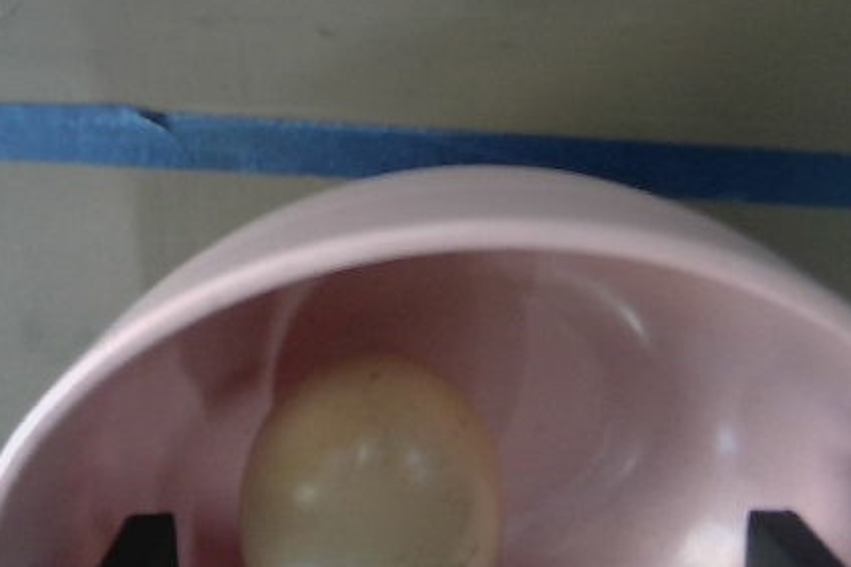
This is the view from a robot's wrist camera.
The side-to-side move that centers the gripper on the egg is 0.6 inches to the left.
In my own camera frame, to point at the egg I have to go up.
